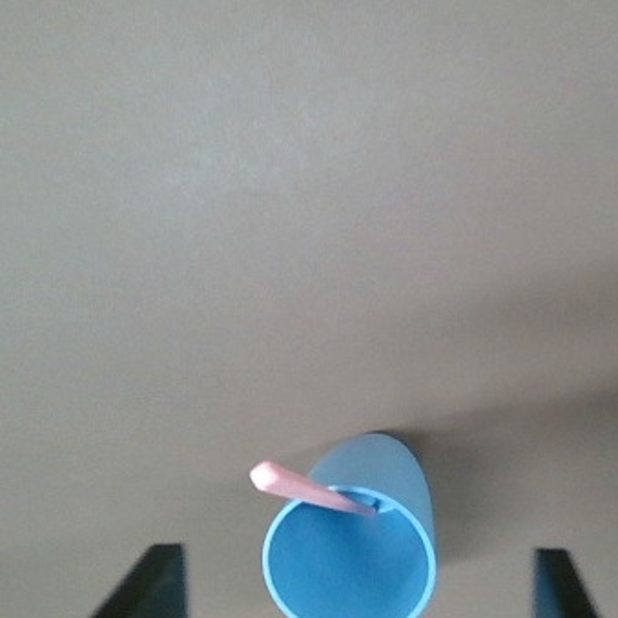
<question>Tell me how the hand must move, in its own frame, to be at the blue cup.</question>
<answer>2.1 cm to the left, 9.9 cm down and 19.4 cm forward.</answer>
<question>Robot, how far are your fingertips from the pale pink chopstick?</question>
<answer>11.0 cm.</answer>
